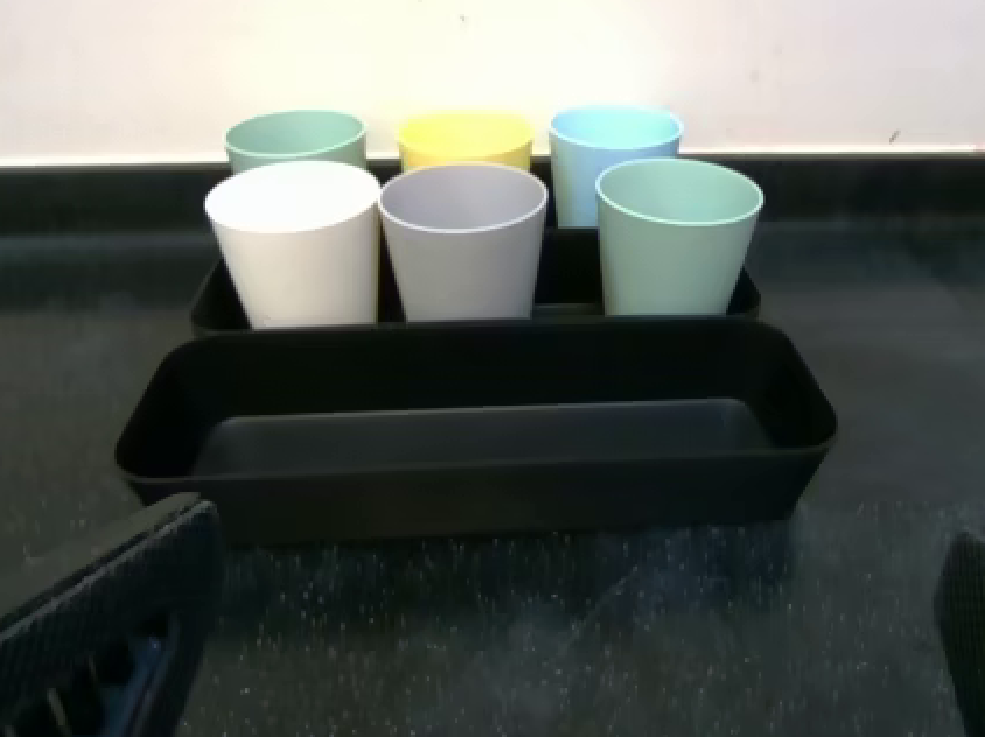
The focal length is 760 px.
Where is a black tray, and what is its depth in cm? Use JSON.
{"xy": [404, 430], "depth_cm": 33.1}
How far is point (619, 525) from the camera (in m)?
0.279
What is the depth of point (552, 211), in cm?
43.8
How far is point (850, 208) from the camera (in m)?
0.506
